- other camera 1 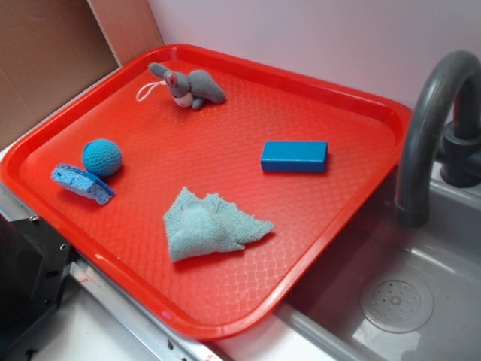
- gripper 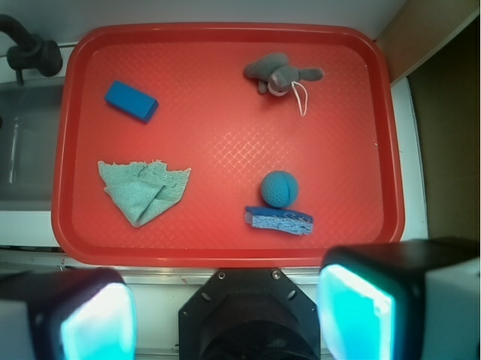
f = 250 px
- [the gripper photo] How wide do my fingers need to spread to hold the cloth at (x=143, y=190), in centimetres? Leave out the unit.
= 8.4
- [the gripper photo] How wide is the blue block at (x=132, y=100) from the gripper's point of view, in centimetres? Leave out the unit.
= 3.0
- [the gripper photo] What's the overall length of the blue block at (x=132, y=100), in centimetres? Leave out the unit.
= 6.2
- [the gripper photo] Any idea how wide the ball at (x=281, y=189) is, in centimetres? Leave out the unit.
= 3.9
